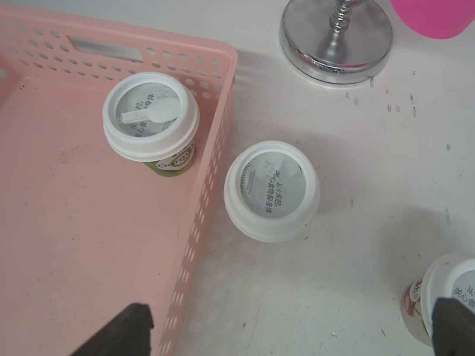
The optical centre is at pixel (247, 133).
Describe the white-lidded yogurt cup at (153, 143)'s position with the gripper's fingertips as the reference point: three values x, y, z in millimetres, camera axes x forward, y right, z down.
[122, -92, -52]
